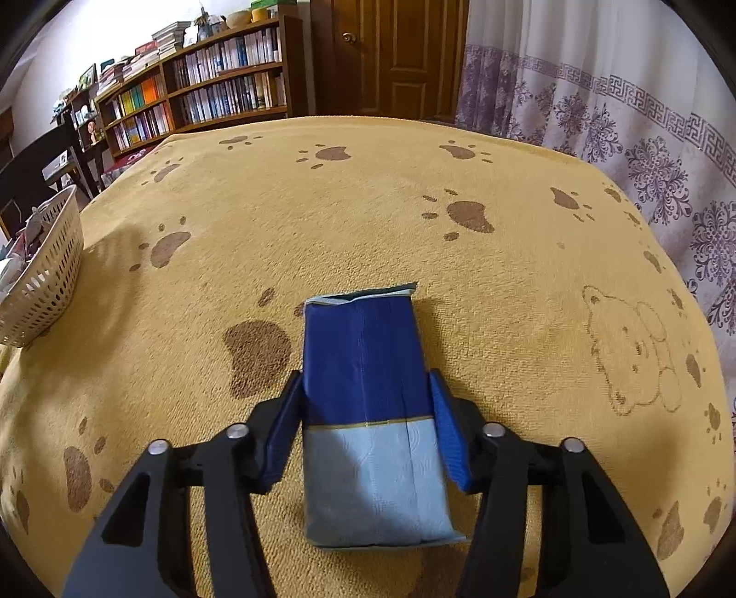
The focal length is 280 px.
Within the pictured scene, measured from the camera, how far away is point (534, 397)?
0.116 m

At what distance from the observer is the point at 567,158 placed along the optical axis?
0.299 metres

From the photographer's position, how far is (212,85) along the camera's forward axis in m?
1.048

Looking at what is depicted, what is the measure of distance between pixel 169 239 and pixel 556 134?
2.881ft

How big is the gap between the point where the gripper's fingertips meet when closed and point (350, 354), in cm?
2.1

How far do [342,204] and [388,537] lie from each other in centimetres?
21.2

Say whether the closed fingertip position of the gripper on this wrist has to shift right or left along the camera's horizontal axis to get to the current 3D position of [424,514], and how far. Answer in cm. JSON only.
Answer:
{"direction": "right", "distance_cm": 1.9}

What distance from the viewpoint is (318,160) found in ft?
0.873

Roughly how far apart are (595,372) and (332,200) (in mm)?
223

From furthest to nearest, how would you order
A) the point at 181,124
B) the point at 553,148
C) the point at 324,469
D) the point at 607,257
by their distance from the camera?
the point at 181,124
the point at 553,148
the point at 607,257
the point at 324,469

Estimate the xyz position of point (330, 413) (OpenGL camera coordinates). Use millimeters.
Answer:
(-13, -42, -101)

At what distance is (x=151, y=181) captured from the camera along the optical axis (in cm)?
26.0

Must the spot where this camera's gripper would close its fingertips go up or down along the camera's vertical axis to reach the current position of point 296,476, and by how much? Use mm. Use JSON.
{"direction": "down", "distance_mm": 35}

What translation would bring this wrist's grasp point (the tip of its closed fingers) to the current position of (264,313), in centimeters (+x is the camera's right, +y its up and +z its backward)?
(-5.7, 3.1, -2.0)

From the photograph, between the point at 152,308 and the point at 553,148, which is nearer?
the point at 152,308

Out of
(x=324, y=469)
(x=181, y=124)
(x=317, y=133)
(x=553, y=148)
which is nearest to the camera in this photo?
(x=324, y=469)

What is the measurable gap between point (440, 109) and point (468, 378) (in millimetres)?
1592

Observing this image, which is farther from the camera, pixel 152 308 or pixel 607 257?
pixel 607 257

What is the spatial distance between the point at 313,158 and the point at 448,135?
189mm

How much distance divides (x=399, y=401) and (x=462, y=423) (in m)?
0.029

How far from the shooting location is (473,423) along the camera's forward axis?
0.267ft

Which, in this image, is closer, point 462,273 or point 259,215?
point 462,273

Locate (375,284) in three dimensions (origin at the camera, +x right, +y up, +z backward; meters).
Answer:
(0.005, 0.011, -0.161)

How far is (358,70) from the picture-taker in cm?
112.1

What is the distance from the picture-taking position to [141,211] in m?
0.222

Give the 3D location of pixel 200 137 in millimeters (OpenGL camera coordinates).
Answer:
(-273, 274, -348)

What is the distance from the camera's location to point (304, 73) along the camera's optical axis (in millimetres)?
1113
